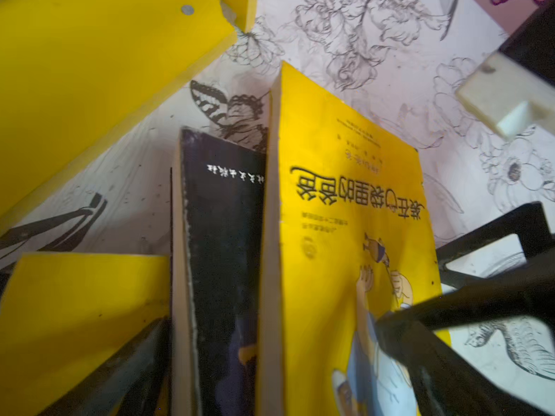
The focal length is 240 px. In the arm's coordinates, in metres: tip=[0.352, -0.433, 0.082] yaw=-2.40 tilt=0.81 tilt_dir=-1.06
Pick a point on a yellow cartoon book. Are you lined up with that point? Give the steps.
Yellow cartoon book: at (350, 255)
Spot straight below the gripper: (284, 336)
Error right in the picture ≈ 0.036 m
Error up in the picture ≈ 0.031 m
Picture right, in the arm's axes = (cos(yaw), sin(yaw)) = (cos(-2.40), sin(-2.40)) = (-0.737, -0.675)
Picture up, in the arm's axes = (-sin(yaw), cos(yaw)) = (0.675, -0.737)
Move = error right * picture right + error up * picture up = 0.036 * (-0.737, -0.675) + 0.031 * (0.675, -0.737) = (-0.006, -0.047) m
Goal = tip + move = (0.352, -0.433) + (-0.006, -0.047) = (0.346, -0.480) m
Length of the move = sqrt((-0.006)^2 + (-0.047)^2) = 0.047 m
Lined up (within 0.02 m)? 0.047 >= 0.02, so no
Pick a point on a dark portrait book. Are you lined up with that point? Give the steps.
Dark portrait book: at (218, 172)
Spot straight below the gripper: (284, 336)
Error right in the picture ≈ -0.030 m
Error up in the picture ≈ 0.063 m
Picture right, in the arm's axes = (cos(yaw), sin(yaw)) = (cos(-2.40), sin(-2.40)) = (-0.737, -0.675)
Picture up, in the arm's axes = (-sin(yaw), cos(yaw)) = (0.675, -0.737)
Move = error right * picture right + error up * picture up = -0.030 * (-0.737, -0.675) + 0.063 * (0.675, -0.737) = (0.065, -0.026) m
Goal = tip + move = (0.352, -0.433) + (0.065, -0.026) = (0.417, -0.459) m
Length of the move = sqrt(0.065^2 + (-0.026)^2) = 0.070 m
Lined up (within 0.02 m)? 0.070 >= 0.02, so no
